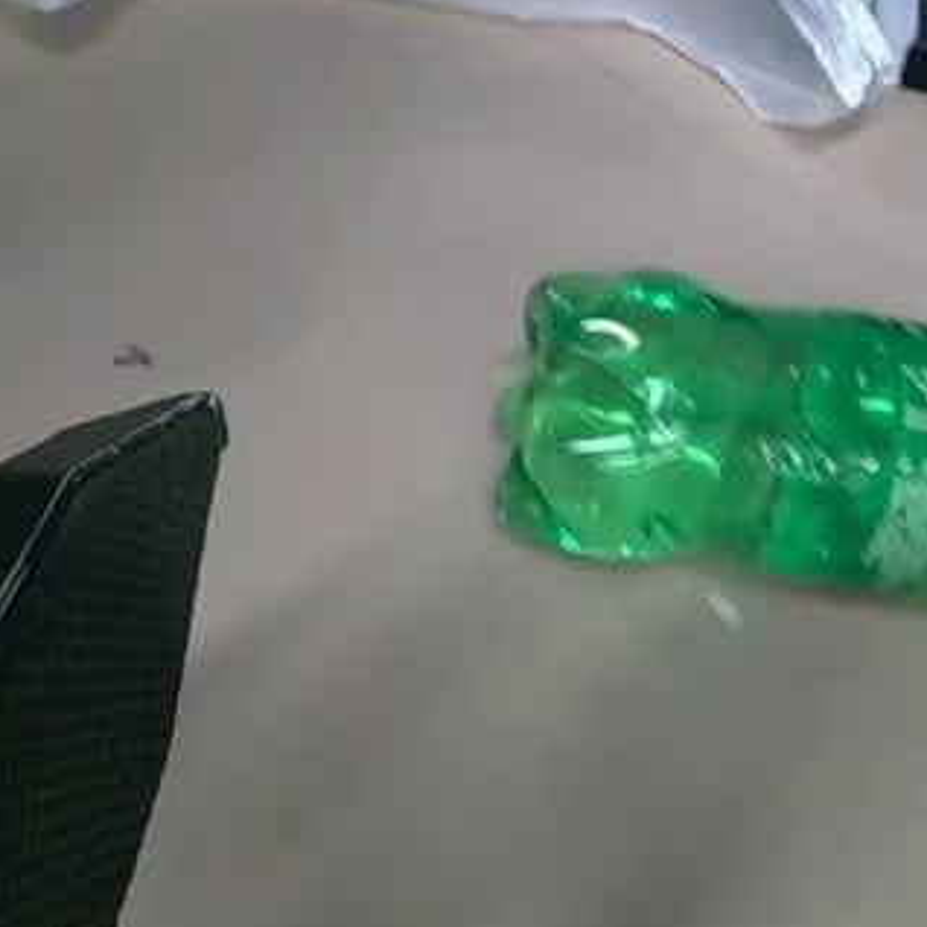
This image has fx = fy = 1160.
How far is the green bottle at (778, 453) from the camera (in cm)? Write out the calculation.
Physical span ≈ 5.6 cm
Edges: (763, 576), (797, 310)
Span in pixels = √((797 − 763)² + (576 − 310)²) = 268 px
Depth = focal length × physical span ÷ span in pixels = 1160 × 5.6 ÷ 268 = 24.2 cm
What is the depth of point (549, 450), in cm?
22.7
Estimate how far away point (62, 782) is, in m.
0.068
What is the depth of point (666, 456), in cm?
22.3
